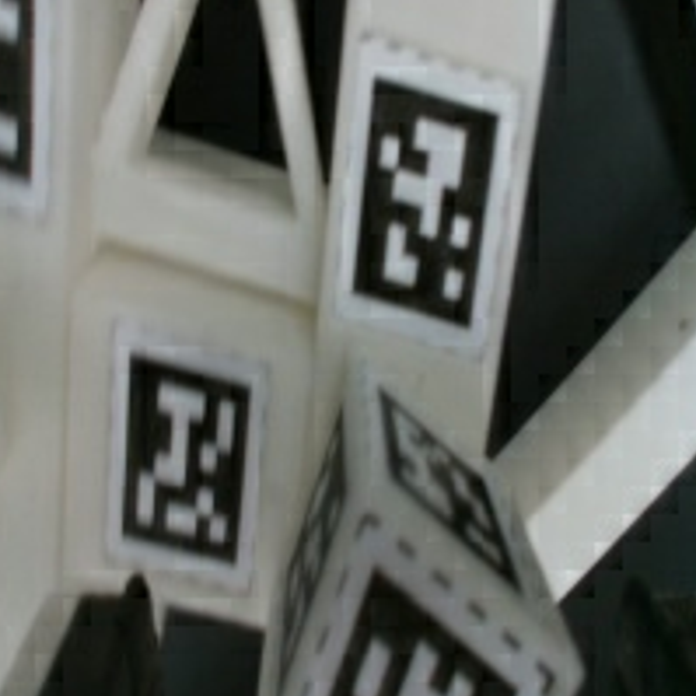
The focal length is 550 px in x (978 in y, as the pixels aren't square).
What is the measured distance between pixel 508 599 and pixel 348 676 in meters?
0.021

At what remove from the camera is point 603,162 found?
18.5 centimetres

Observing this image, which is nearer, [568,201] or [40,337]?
[40,337]

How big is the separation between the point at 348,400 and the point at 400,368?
12 mm

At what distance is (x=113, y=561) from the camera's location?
0.341 ft

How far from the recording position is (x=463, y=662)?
69mm

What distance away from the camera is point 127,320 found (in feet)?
0.316

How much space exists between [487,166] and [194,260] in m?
0.052

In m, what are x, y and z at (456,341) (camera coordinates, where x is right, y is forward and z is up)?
(0.019, 0.094, 0.001)

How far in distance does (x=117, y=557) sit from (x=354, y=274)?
0.054 meters

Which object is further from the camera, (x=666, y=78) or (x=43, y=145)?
(x=666, y=78)

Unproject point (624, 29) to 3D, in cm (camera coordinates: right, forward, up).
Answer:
(8.9, 17.7, 5.7)

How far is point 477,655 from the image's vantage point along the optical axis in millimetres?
69

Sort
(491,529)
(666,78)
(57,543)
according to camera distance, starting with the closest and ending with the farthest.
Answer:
(491,529), (57,543), (666,78)

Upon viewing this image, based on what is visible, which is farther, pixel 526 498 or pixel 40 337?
pixel 526 498

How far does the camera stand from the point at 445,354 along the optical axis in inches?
3.73

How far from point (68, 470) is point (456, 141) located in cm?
7.6

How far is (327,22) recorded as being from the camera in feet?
0.582

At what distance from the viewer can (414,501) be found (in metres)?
0.070

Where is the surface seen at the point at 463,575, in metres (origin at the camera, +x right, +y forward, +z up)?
(0.014, 0.067, -0.016)

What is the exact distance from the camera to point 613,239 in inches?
7.44

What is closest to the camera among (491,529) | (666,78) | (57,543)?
(491,529)

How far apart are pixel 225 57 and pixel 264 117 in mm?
16
